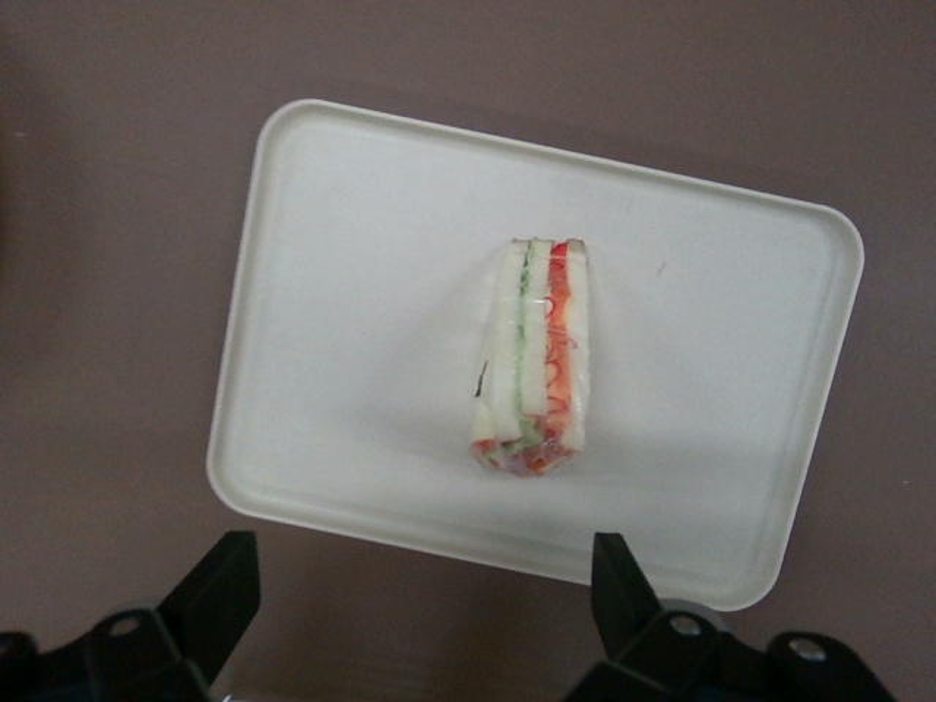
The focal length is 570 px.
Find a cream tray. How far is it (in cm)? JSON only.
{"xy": [353, 250], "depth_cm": 35.5}
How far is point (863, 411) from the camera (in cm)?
35.9
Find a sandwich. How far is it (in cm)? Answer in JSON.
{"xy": [533, 359], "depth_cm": 30.7}
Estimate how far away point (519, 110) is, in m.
0.345
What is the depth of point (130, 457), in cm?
37.5
